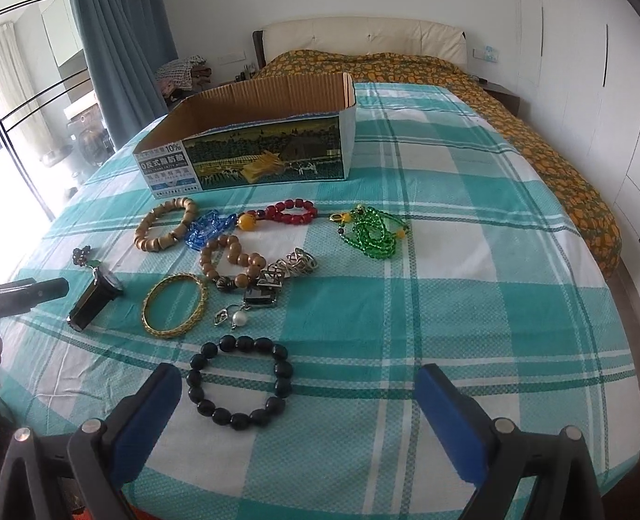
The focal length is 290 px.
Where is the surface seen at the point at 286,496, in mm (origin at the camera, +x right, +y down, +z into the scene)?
(-16, 136, 123)

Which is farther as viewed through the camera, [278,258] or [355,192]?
[355,192]

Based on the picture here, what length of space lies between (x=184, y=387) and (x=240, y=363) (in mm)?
46

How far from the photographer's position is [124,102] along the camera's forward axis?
131.1 cm

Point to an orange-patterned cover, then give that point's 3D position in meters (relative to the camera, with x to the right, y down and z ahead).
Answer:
(508, 121), at (1.021, -0.752, 1.161)

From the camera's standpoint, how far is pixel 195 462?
136 millimetres

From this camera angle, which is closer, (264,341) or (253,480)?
(253,480)

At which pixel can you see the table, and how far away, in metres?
(465, 284), 0.213 metres

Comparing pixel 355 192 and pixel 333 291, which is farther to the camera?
pixel 355 192

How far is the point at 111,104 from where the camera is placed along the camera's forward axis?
127.1 centimetres

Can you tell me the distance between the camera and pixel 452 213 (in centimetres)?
27.3

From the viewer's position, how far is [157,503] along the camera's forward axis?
11.2 centimetres

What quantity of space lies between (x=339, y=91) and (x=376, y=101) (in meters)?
0.168

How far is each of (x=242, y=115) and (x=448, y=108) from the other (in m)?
0.417

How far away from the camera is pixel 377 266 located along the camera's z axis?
0.770 feet

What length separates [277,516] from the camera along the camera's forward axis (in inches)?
4.47

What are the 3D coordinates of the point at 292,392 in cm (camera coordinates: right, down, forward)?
(-1.6, 8.5, 17.0)

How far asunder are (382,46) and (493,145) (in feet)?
6.703

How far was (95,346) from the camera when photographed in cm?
20.0
